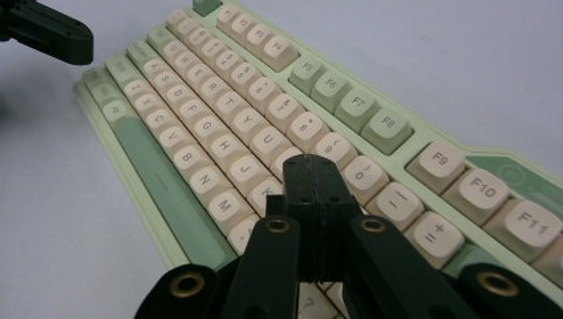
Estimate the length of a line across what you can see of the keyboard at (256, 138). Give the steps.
Actual size ≈ 24.9 cm
Edges: (92, 122), (540, 168)
Size in the image = √((540 − 92)² + (168 − 122)²) = 450 px
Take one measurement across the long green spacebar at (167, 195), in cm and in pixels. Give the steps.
Actual size ≈ 1.7 cm
Edges: (156, 203), (185, 184)
Size in the image = √((185 − 156)² + (203 − 184)²) = 35 px
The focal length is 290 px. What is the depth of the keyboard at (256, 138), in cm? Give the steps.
Depth = focal length × actual size / size in the image = 290 × 24.9 / 450 = 16.0 cm
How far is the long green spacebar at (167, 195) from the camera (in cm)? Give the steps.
Depth = focal length × actual size / size in the image = 290 × 1.7 / 35 = 14.1 cm
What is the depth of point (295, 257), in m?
0.058
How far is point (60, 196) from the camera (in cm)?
19.3
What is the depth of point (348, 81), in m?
0.155
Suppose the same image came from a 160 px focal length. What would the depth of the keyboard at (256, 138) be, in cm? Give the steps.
Depth = focal length × actual size / size in the image = 160 × 24.9 / 450 = 8.9 cm
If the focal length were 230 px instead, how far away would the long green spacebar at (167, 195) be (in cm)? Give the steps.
Depth = focal length × actual size / size in the image = 230 × 1.7 / 35 = 11.2 cm
